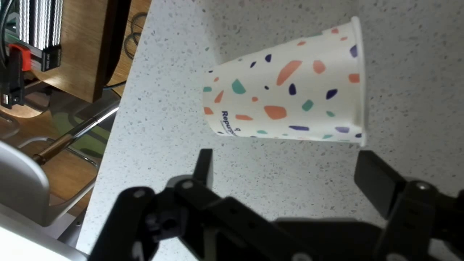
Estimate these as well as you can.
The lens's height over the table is 23.9 cm.
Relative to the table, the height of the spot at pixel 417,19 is 0.0 cm.
